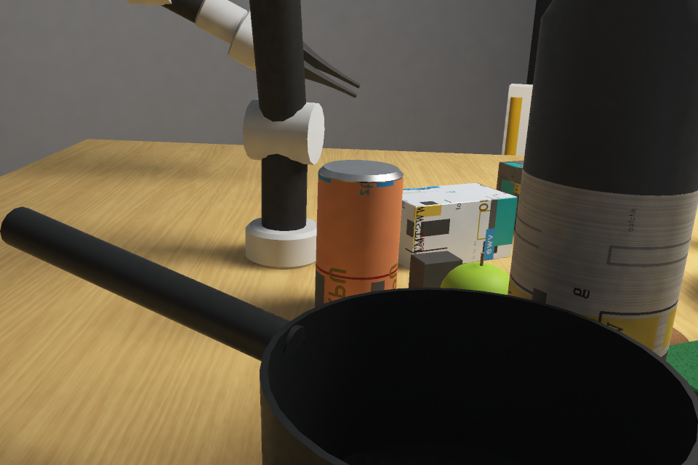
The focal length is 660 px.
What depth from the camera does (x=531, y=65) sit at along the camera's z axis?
4851 mm

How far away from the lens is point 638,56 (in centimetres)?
28.9

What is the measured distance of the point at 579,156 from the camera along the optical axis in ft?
1.018

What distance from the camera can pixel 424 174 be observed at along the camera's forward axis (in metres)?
1.077

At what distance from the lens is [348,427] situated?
348 mm

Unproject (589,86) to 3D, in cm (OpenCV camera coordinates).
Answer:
(11.0, -6.7, 30.1)

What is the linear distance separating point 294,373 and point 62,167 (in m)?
0.847

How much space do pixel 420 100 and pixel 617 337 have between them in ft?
13.757

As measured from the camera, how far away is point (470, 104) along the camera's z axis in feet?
15.245

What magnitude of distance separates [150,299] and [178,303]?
0.016 meters

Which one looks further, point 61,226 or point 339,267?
point 339,267

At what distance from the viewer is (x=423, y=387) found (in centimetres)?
35.8

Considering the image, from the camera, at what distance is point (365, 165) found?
0.514m

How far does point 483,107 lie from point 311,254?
14.123ft

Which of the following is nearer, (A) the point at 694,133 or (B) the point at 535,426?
(A) the point at 694,133

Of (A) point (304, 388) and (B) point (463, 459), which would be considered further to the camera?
(B) point (463, 459)

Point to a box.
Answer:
(456, 222)

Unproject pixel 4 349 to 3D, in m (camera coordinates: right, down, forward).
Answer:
(-0.241, 0.082, 0.459)
